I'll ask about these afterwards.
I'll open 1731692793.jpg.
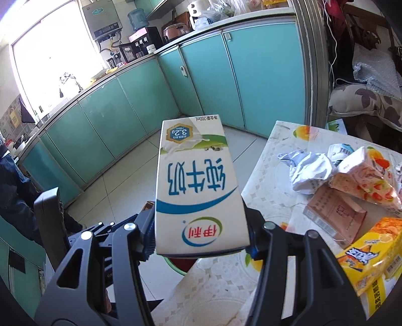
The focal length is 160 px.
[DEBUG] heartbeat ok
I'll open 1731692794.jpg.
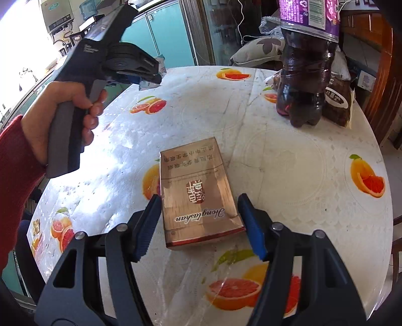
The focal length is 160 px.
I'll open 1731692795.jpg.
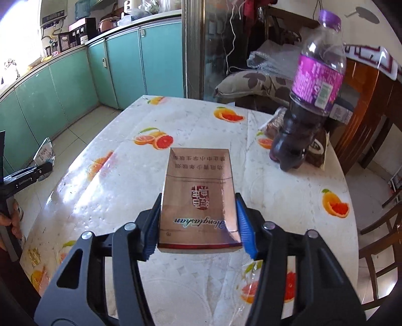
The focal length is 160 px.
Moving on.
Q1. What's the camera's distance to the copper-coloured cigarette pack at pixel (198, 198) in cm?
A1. Roughly 10.8 centimeters.

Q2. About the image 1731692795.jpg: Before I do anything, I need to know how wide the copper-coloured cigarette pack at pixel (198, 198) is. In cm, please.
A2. roughly 5.3 centimeters

